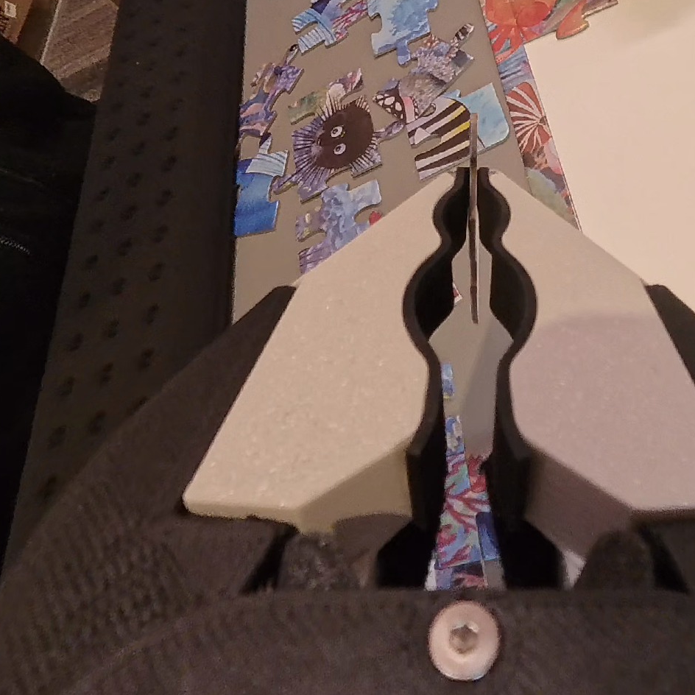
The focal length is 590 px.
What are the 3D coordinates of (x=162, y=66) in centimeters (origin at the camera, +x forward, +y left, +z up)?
(36.2, 10.8, 17.2)

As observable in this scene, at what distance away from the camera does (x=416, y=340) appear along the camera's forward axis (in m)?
0.09

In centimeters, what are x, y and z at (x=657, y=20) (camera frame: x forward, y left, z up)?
(21.3, -13.4, 14.1)

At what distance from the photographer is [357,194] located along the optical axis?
0.28 meters

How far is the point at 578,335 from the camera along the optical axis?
0.267 feet

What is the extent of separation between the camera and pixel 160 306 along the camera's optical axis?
29.7 cm

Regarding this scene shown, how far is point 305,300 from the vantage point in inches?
3.74

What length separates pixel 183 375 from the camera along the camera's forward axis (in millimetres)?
87

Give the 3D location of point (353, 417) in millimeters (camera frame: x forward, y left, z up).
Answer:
(78, -2, -8)

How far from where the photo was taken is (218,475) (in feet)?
0.25

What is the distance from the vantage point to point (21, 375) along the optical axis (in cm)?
34.0

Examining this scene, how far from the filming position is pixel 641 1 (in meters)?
0.22
